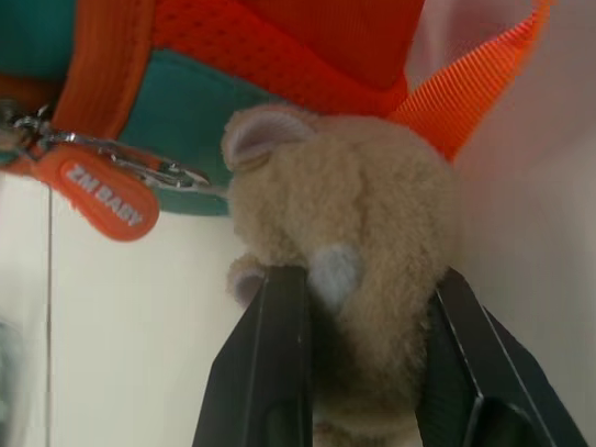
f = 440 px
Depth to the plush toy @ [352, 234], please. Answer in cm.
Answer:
7.4
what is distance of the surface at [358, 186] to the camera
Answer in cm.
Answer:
7.6
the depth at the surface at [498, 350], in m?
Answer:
0.062
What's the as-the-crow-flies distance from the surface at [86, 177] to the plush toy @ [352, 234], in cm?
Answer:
5.7
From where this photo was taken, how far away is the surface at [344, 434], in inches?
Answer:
3.2
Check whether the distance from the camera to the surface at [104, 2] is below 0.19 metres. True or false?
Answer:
True
